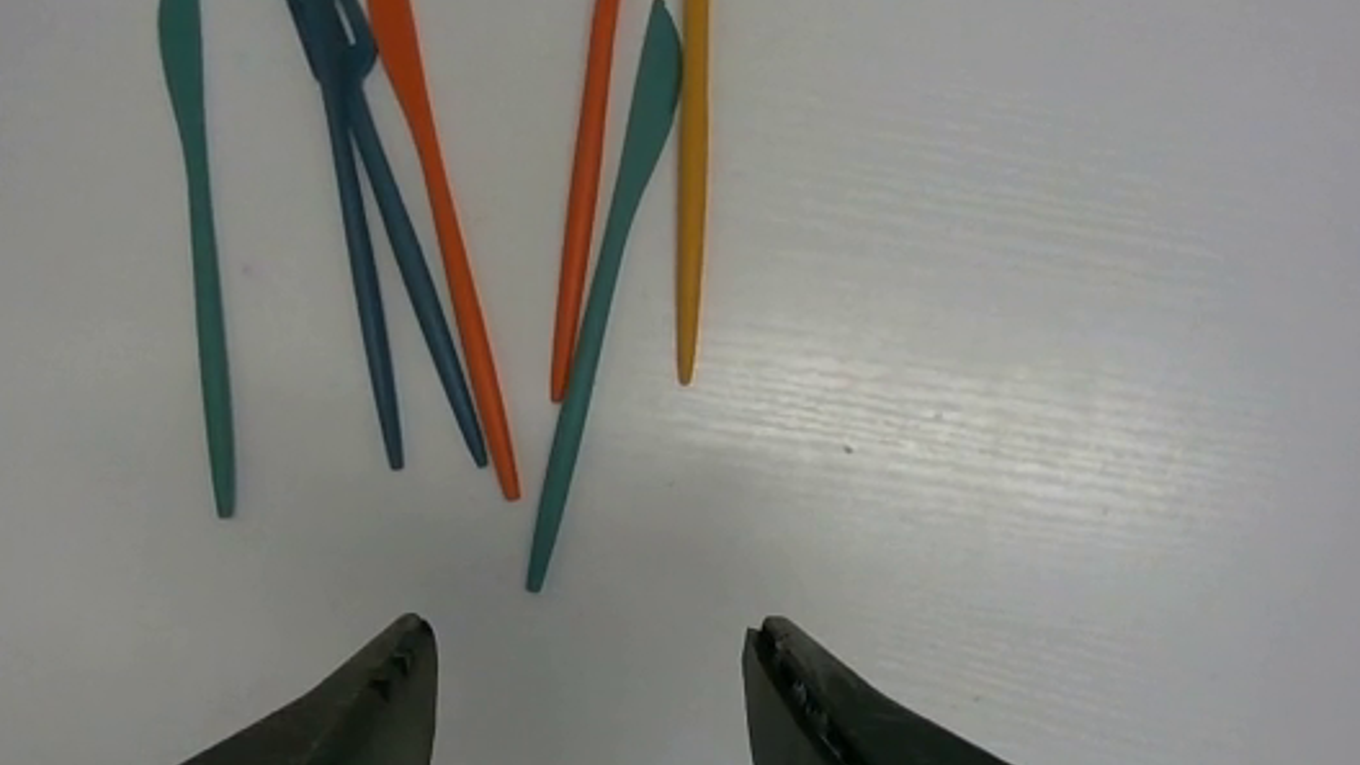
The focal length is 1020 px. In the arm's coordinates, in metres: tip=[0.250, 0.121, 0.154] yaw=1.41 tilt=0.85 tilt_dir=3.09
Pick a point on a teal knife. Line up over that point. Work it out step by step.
Teal knife: at (199, 240)
Spot straight below the gripper: (661, 554)
Error right in the image ≈ -0.148 m
Error up in the image ≈ 0.103 m
Image right, in the arm's axes = (cos(yaw), sin(yaw)) = (cos(1.41), sin(1.41)) = (0.160, 0.987)
Image up, in the arm's axes = (-sin(yaw), cos(yaw)) = (-0.987, 0.160)
Move = error right · image right + error up · image up = -0.148 · (0.160, 0.987) + 0.103 · (-0.987, 0.160) = (-0.125, -0.130) m
Target = tip + move = (0.250, 0.121) + (-0.125, -0.130) = (0.125, -0.009) m
Length of the move = √((-0.125)² + (-0.130)²) = 0.180 m
Already lined up (within 0.02 m)? 0.180 ≥ 0.02, so no
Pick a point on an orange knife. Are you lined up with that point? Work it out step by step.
Orange knife: at (441, 191)
Spot straight below the gripper: (661, 554)
Error right in the image ≈ -0.067 m
Error up in the image ≈ 0.115 m
Image right, in the arm's axes = (cos(yaw), sin(yaw)) = (cos(1.41), sin(1.41)) = (0.160, 0.987)
Image up, in the arm's axes = (-sin(yaw), cos(yaw)) = (-0.987, 0.160)
Move = error right · image right + error up · image up = -0.067 · (0.160, 0.987) + 0.115 · (-0.987, 0.160) = (-0.124, -0.048) m
Target = tip + move = (0.250, 0.121) + (-0.124, -0.048) = (0.126, 0.073) m
Length of the move = √((-0.124)² + (-0.048)²) = 0.133 m
Lined up (within 0.02 m)? 0.133 ≥ 0.02, so no
